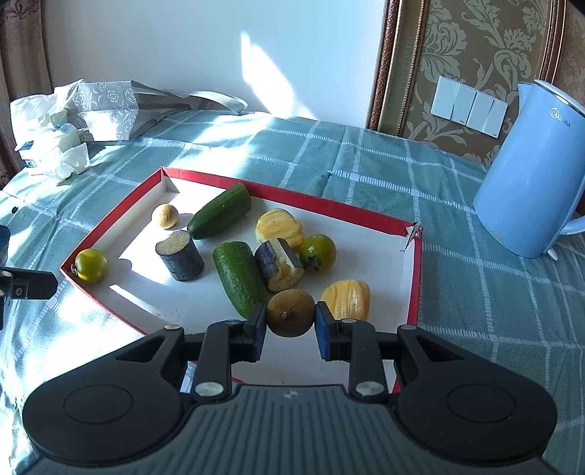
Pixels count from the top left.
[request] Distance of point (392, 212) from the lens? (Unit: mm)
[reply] 325 millimetres
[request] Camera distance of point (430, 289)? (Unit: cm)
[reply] 24.8 centimetres
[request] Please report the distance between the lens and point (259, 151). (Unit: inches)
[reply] 16.1 inches
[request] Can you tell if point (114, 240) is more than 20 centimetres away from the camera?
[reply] Yes
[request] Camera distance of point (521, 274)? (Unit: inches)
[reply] 10.4 inches
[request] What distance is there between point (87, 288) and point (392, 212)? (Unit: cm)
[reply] 36.0 centimetres
